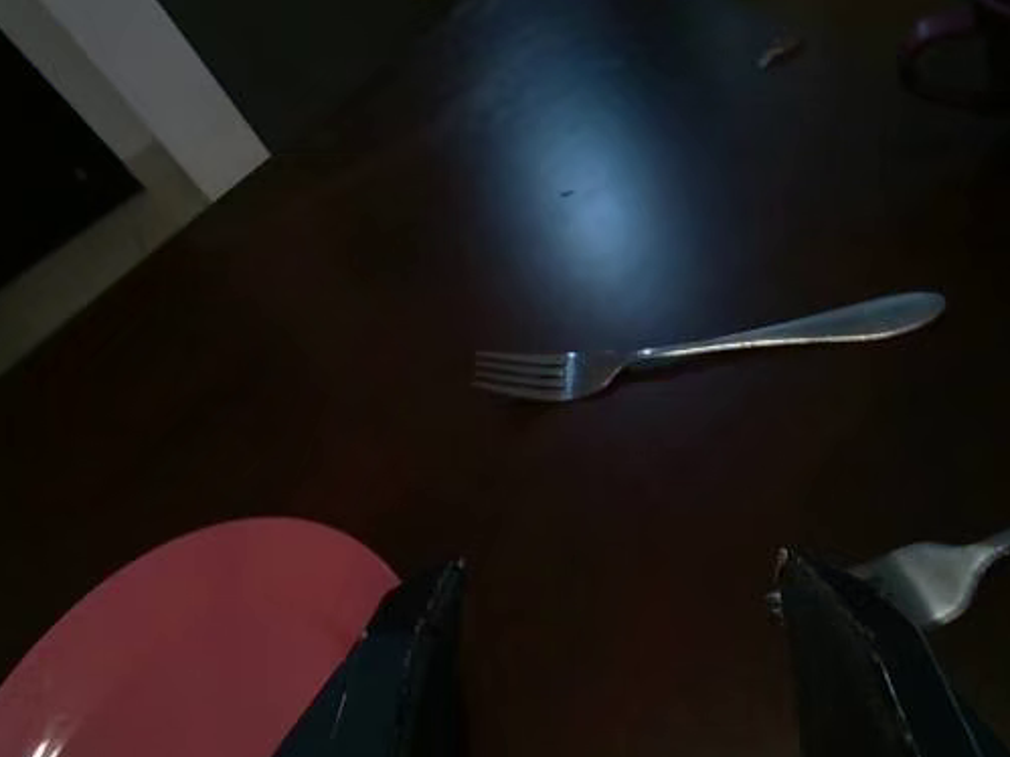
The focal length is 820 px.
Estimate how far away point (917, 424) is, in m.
0.249
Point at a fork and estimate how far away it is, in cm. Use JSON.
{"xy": [561, 377], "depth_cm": 32.0}
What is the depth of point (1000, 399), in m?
0.243
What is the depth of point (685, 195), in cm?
35.8
